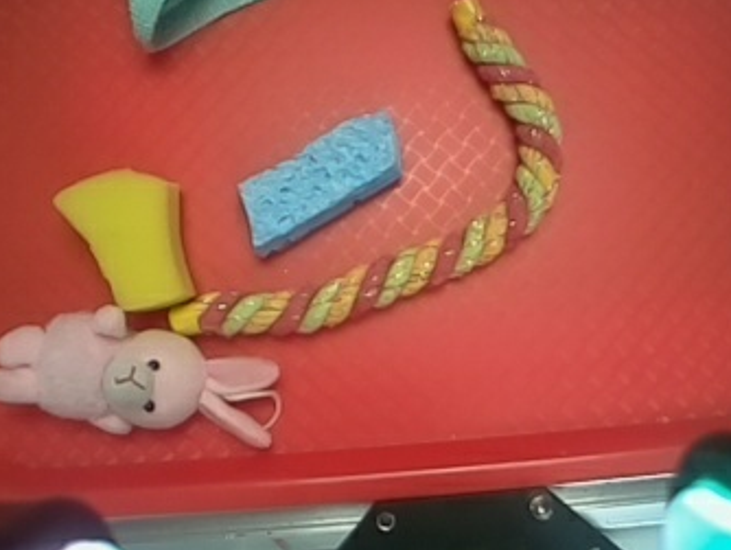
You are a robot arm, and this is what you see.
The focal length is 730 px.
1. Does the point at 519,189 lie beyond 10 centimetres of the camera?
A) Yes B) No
A) Yes
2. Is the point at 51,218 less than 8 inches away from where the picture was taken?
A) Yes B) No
B) No
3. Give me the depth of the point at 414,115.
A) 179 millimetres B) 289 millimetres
B) 289 millimetres
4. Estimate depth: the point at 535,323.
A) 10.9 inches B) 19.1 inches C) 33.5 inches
A) 10.9 inches
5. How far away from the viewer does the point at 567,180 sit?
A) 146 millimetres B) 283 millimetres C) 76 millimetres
B) 283 millimetres
